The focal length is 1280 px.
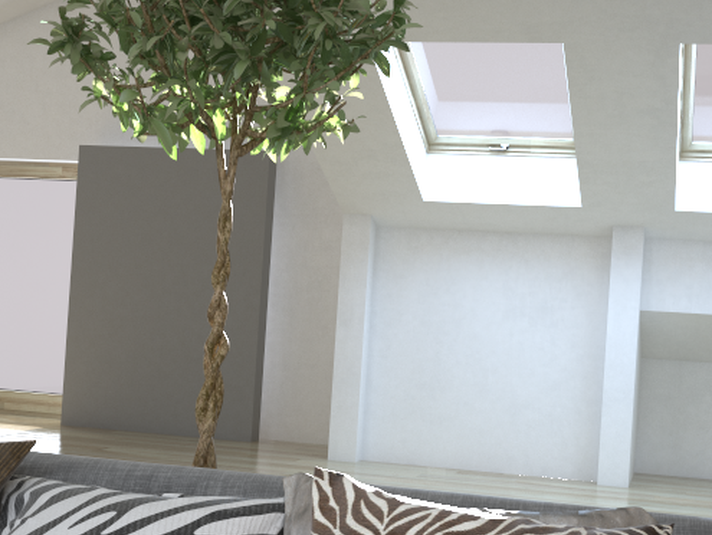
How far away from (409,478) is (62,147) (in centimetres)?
442

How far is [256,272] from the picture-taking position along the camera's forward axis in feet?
32.1

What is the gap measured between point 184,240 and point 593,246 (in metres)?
3.22

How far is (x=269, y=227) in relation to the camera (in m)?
9.92

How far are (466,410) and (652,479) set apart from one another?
1411 mm

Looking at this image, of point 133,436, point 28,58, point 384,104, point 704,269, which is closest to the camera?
point 384,104

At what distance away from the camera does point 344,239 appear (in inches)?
351

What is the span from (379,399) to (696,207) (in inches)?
99.8

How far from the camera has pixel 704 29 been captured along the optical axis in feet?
20.9

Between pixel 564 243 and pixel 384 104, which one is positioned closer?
pixel 384 104

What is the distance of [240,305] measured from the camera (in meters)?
9.81

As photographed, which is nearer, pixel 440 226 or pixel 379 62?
pixel 379 62

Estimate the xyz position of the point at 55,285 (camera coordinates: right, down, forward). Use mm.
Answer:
(-2545, 155, 10805)

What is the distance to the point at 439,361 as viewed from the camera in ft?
29.1

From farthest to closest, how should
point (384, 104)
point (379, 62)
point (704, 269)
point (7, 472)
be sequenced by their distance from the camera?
point (704, 269), point (384, 104), point (379, 62), point (7, 472)

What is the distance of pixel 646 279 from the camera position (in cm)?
855

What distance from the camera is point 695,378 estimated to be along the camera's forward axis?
9245mm

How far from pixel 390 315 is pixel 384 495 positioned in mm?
7039

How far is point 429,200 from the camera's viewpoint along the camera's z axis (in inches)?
336

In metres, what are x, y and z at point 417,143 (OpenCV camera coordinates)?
(0.40, -0.80, 8.29)

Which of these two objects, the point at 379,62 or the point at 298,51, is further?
the point at 379,62

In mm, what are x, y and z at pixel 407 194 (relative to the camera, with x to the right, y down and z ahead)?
(344, -481, 8510)

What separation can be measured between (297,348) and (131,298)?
1363 mm
